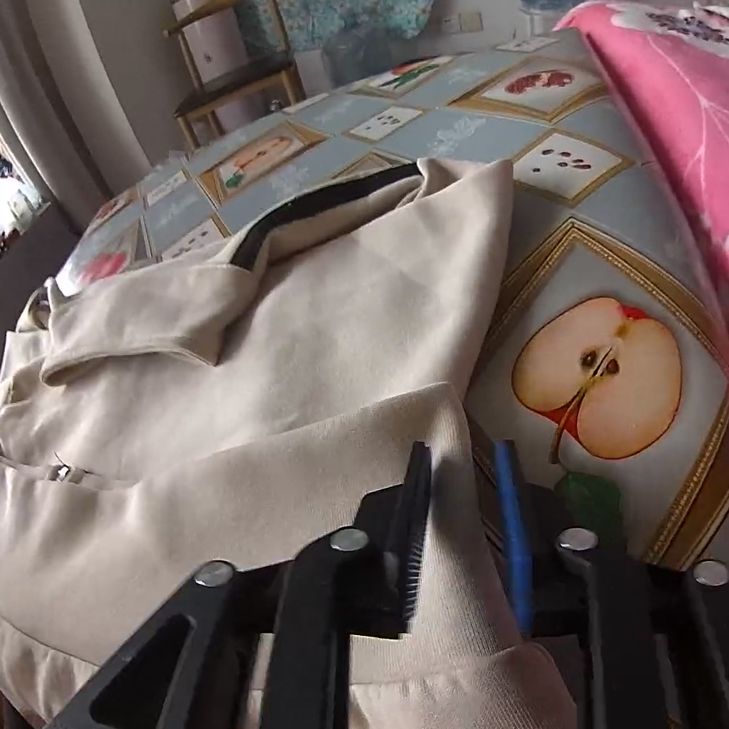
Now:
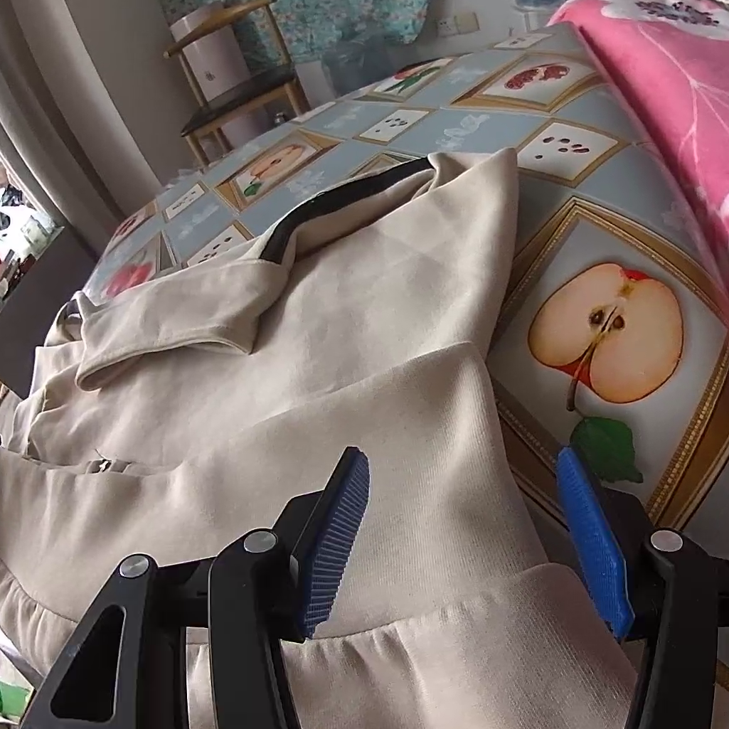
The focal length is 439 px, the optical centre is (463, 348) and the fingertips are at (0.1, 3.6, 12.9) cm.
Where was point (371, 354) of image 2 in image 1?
[339, 383]
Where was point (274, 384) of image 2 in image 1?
[236, 405]
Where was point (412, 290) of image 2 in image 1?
[389, 313]
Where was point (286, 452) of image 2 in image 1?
[244, 489]
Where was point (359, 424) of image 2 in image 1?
[321, 470]
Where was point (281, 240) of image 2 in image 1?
[253, 245]
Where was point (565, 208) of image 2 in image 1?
[562, 229]
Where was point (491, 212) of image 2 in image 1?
[479, 230]
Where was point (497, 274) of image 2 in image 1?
[482, 303]
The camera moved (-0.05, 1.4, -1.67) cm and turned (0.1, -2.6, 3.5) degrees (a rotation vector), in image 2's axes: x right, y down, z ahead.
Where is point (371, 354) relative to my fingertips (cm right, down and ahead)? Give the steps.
Same point in image 1: (339, 383)
Lens distortion: small
Without the rotation = (339, 383) rotated by (-0.1, 2.6, -3.5) degrees = (363, 390)
Shift in y = 390 - 354 = 36 px
Pixels from centre = 390 - 348 = 42 px
Depth = (focal length · move down - pixels from centre · move ahead) / shift = (439 · 1.4 - 42 · (-1.67)) / 36 = (614.6 - (-70.14)) / 36 = 684.74 / 36 = 19.0 cm
Right of the camera = (x - centre x) · depth / focal length = (371 - 463) · 19.0 / 439 = -4.0 cm
Down from the camera = (y - centre y) · depth / focal length = (354 - 348) · 19.0 / 439 = 0.3 cm
Offset = (right, down, depth) - fingertips = (-4.0, 0.3, 19.0) - (0.1, 3.6, 12.9) = (-4.1, -3.3, 6.1) cm
Would the fingertips close on that exact spot? no
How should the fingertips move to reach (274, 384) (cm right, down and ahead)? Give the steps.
Same point in image 1: (236, 405)
Lens distortion: too large to triangulate
Depth by eye ≈ 18.8 cm
Right of the camera ≈ -8.7 cm
Down from the camera ≈ 1.6 cm
Offset = (right, down, depth) - fingertips = (-8.7, 1.6, 18.8) - (0.1, 3.6, 12.9) = (-8.8, -2.0, 5.9) cm
Would the fingertips close on that exact spot? no
